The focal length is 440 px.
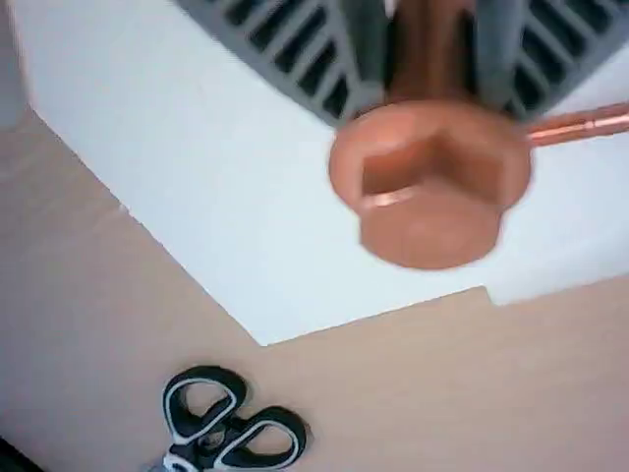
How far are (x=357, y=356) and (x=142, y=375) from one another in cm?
12.4

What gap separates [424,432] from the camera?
25.7 centimetres

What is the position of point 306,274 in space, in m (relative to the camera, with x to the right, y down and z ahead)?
(-0.004, 0.021, 0.237)

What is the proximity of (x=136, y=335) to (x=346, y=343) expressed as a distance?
0.394 ft

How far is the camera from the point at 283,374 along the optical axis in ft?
0.836

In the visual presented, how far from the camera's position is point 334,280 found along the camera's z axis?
0.773 feet

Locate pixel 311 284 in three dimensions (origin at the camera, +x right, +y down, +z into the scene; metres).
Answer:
(-0.002, 0.026, 0.239)

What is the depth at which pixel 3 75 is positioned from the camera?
203 mm

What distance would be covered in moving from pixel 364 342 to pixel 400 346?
2.0cm

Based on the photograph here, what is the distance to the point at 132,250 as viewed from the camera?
242 mm

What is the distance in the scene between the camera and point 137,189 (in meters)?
0.228

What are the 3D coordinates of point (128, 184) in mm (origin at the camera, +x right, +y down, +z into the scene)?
(-95, -26, 227)

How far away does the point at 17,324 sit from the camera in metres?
0.258

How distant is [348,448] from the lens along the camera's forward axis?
0.847ft

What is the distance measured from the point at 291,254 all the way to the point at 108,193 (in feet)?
0.331

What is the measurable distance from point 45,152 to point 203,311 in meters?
0.115

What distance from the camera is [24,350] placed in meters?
0.254

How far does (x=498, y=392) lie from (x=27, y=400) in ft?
0.848
